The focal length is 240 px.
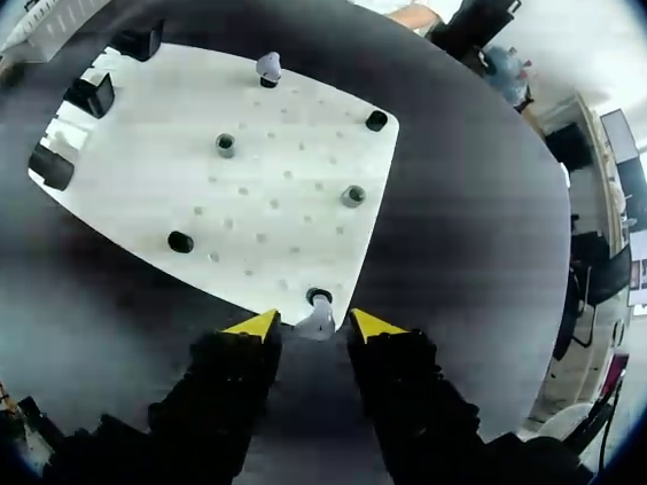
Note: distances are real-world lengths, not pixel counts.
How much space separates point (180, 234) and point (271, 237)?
5.0 cm

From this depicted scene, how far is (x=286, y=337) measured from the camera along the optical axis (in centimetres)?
13.5

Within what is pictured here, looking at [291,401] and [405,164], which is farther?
[405,164]

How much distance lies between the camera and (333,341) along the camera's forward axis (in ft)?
0.463

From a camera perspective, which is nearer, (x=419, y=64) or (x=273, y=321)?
(x=273, y=321)

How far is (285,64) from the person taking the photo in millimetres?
153

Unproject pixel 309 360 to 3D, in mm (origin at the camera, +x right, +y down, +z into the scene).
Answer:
(-9, 73, 136)

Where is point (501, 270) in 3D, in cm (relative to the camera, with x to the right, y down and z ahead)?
(17.0, 2.9, 18.6)

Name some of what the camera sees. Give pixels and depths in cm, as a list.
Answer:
- small white earbud [311,319]: 10.3 cm

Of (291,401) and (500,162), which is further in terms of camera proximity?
(500,162)

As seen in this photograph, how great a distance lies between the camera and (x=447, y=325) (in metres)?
0.163

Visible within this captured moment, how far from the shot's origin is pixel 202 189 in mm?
124

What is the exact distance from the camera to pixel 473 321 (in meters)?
0.171

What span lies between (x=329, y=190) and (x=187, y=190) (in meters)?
0.085

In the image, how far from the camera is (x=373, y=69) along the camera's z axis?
17.3 cm

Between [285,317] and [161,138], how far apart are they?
0.135 metres

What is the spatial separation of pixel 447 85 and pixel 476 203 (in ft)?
0.447

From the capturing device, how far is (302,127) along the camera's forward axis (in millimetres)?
143
